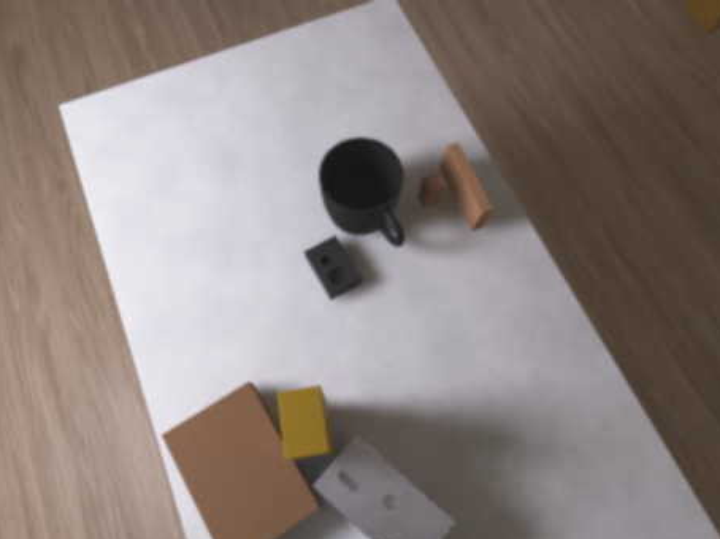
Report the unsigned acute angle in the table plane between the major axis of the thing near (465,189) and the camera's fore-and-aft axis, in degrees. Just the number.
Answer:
24
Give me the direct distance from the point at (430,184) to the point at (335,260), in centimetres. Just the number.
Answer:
14.6
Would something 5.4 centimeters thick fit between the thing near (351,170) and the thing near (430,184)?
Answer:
No.
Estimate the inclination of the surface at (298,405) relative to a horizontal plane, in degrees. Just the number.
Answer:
0
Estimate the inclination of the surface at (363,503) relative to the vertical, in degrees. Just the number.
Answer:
90
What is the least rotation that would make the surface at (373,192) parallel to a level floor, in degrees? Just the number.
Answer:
1
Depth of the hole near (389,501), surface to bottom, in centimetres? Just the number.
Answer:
0.7
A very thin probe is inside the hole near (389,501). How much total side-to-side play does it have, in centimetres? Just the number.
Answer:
1.3
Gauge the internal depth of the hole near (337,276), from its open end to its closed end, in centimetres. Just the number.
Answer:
0.8
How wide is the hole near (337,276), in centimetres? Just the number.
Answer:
2.2
